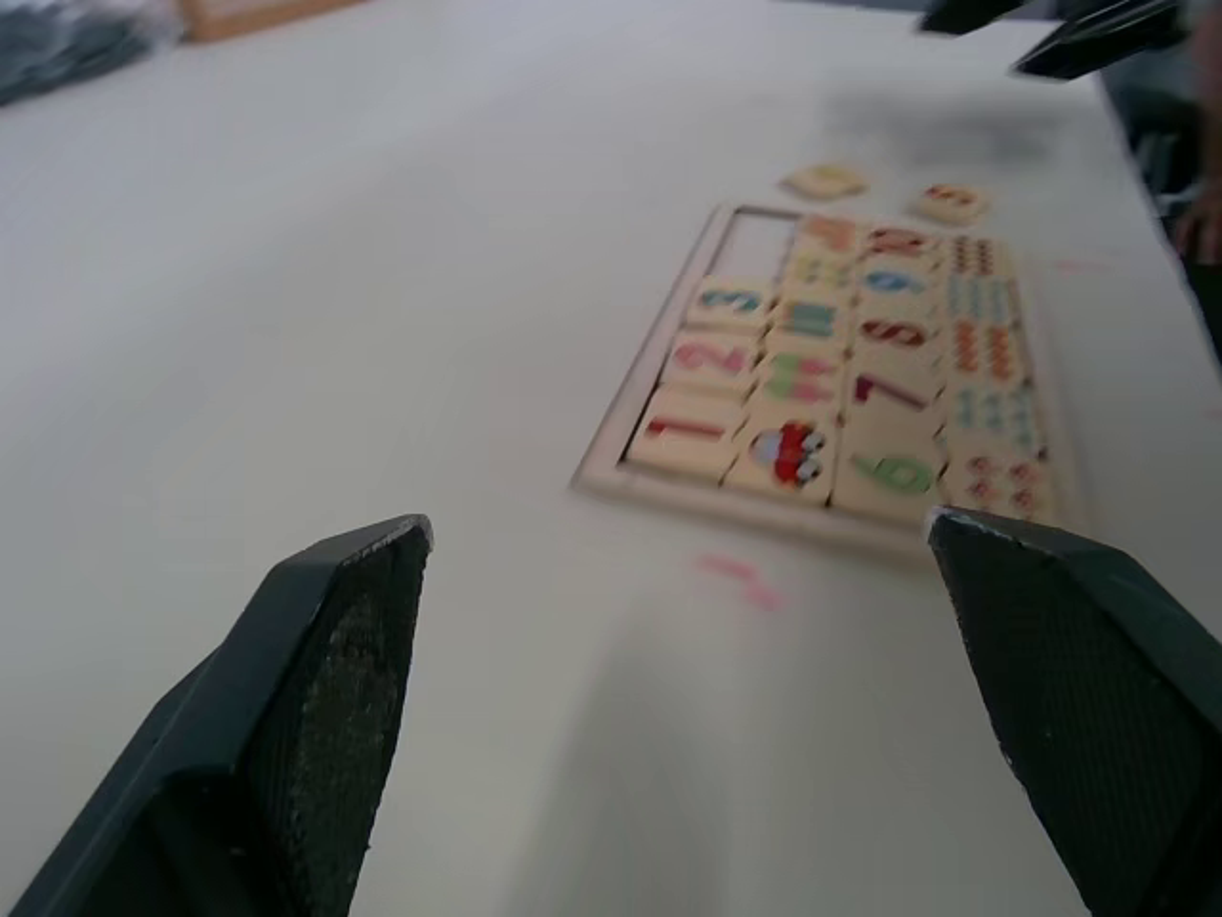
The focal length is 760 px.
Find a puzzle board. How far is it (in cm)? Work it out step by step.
Location: (842, 377)
Opposite edges: (641, 348), (1058, 412)
Size in the image = sqrt((1058 - 641)**2 + (412 - 348)**2) = 422 px
Real size ~ 13.0 cm
Depth = focal length * real size / size in the image = 760 * 13.0 / 422 = 23.4 cm
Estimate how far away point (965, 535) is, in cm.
9.4
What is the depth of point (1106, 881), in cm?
6.7
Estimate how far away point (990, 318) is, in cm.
26.5
